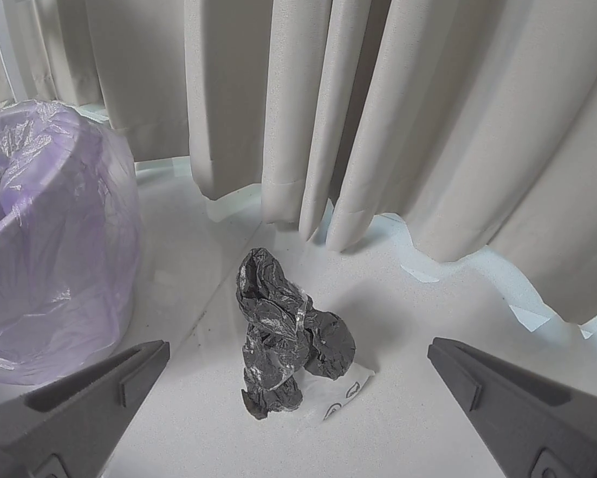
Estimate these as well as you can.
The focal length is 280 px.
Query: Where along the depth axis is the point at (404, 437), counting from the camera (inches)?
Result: The camera is 11.0 inches from the point at (404, 437).
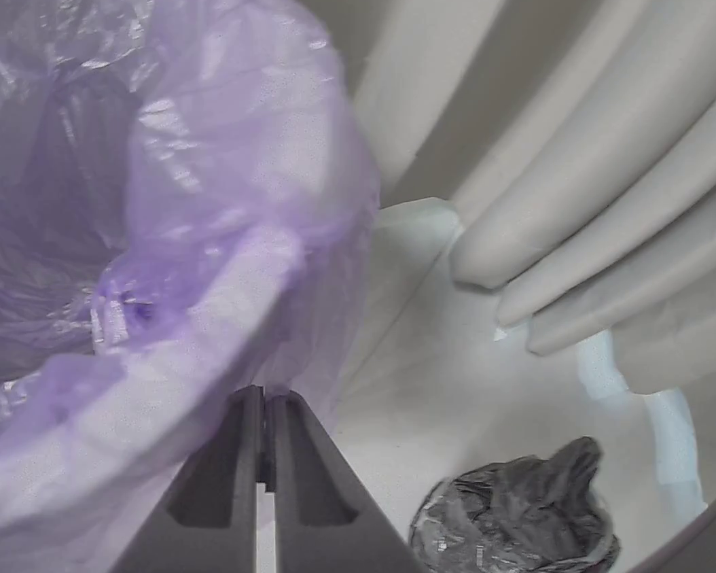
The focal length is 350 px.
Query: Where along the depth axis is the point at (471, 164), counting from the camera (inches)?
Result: The camera is 13.4 inches from the point at (471, 164).
